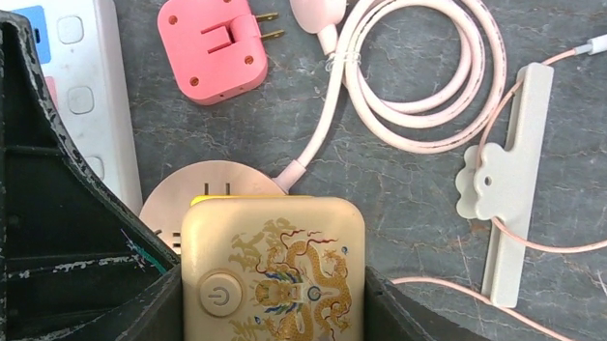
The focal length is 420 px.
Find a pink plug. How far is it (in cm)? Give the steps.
Pixel: (212, 37)
Endpoints: (169, 58), (259, 28)
Size in the image = √((259 − 169)² + (58 − 28)²) = 95 px
Real size ≈ 5.8 cm
Depth = focal length × real size ÷ size in the image = 420 × 5.8 ÷ 95 = 25.6 cm
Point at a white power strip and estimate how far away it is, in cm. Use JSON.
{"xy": [72, 18], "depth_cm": 24.4}
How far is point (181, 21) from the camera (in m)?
0.254
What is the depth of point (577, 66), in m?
0.255
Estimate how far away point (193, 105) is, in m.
0.272
